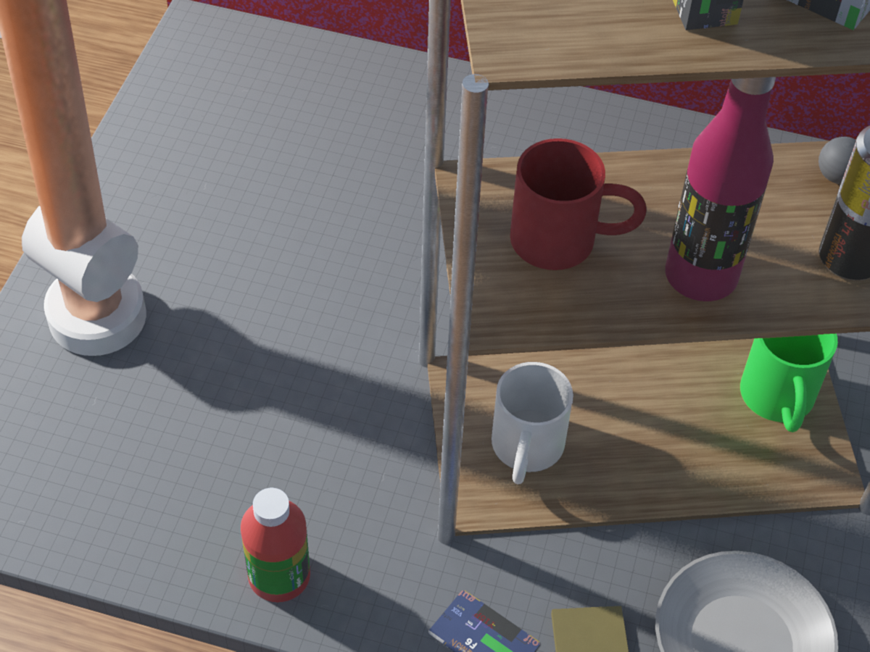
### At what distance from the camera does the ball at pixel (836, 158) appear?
about 1.27 meters

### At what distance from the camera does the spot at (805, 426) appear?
about 1.50 meters

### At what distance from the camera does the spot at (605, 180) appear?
about 1.30 meters

